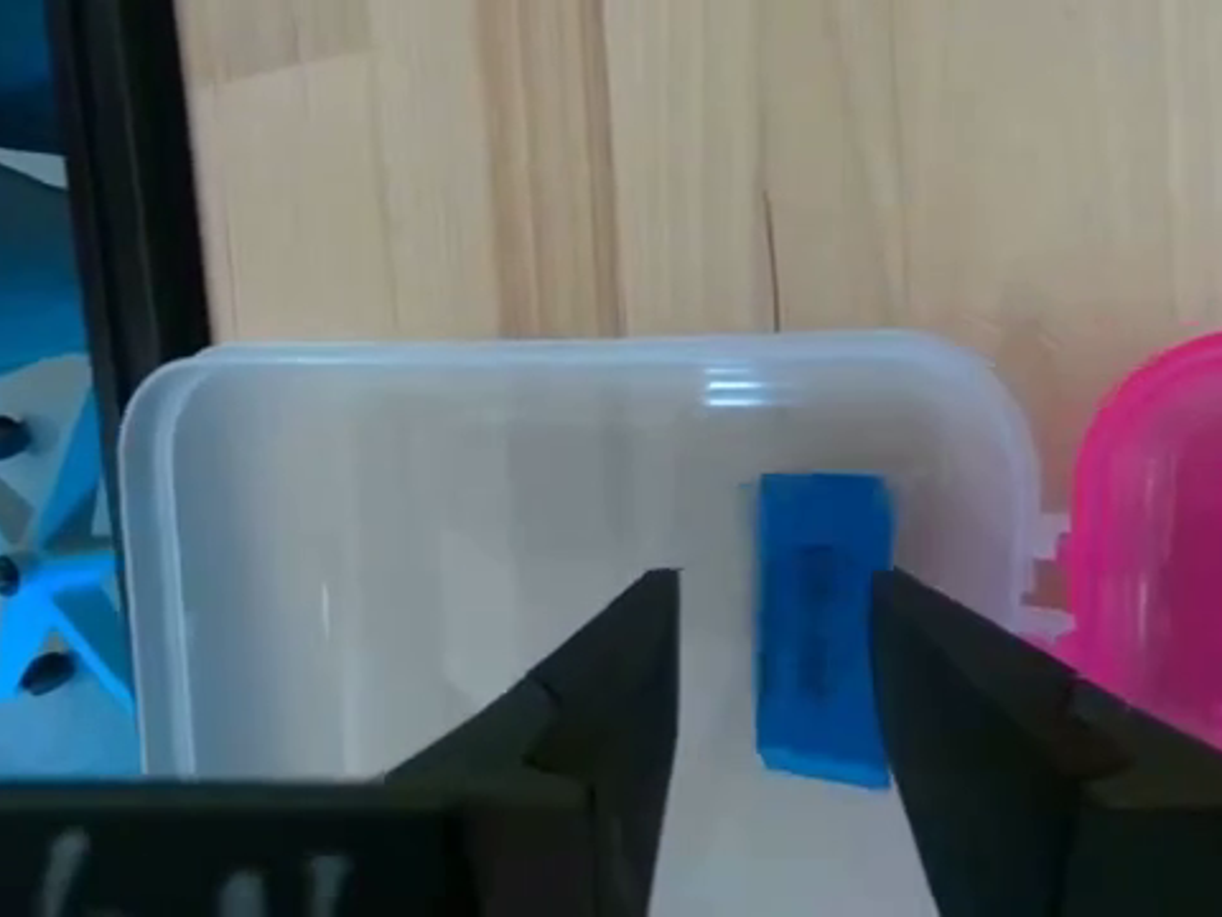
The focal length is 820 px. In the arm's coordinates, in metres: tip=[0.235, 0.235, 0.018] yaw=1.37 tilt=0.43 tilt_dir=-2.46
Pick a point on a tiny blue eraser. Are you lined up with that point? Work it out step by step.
Tiny blue eraser: pixel (818, 625)
Going straight down, the gripper lands at: (802, 577)
Error right in the picture ≈ 0.002 m
Error up in the picture ≈ -0.007 m
Picture right, in the arm's axes = (cos(yaw), sin(yaw)) = (cos(1.37), sin(1.37)) = (0.199, 0.980)
Picture up, in the arm's axes = (-sin(yaw), cos(yaw)) = (-0.980, 0.199)
Move = error right * picture right + error up * picture up = 0.002 * (0.199, 0.980) + (-0.007) * (-0.980, 0.199) = (0.007, 0.001) m
Goal = tip + move = (0.235, 0.235) + (0.007, 0.001) = (0.242, 0.236) m
Length of the move = sqrt(0.007^2 + 0.001^2) = 0.007 m
Lined up (within 0.02 m)? 0.007 < 0.02, so yes
